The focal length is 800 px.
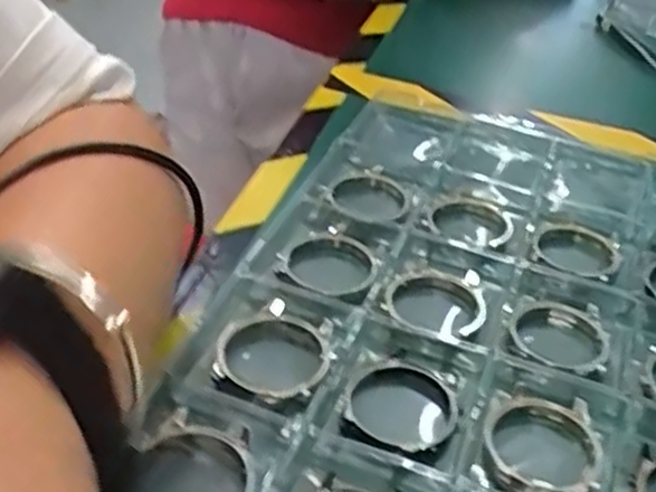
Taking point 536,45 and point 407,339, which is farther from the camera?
point 536,45

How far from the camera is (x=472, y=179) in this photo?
1.530ft

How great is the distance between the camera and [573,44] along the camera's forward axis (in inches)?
34.90

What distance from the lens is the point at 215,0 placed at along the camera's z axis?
891 millimetres

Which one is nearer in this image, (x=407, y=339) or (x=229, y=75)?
(x=407, y=339)

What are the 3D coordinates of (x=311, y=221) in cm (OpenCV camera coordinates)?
(-0.9, -1.3, 42.1)

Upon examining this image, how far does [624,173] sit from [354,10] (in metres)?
0.381

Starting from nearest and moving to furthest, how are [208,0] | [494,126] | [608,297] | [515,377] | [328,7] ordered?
[515,377]
[608,297]
[494,126]
[328,7]
[208,0]

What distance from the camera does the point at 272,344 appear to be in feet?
1.155

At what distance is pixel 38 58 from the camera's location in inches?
11.15

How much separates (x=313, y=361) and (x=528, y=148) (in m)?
0.237

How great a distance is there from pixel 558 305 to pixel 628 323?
37mm

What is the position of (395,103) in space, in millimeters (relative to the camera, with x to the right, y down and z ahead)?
(46, -98, 547)

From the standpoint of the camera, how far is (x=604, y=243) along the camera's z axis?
429 mm

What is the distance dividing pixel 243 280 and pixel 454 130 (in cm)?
21.8

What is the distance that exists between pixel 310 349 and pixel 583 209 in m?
0.192

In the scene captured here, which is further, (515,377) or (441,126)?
(441,126)

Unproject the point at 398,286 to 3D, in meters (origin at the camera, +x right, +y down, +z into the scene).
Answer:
(0.035, 0.020, 0.392)

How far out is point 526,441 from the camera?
32.1cm

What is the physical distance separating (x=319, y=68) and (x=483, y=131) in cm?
38.2

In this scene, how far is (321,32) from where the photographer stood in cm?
83.9

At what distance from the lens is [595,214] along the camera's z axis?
44.5cm

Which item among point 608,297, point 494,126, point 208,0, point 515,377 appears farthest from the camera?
point 208,0
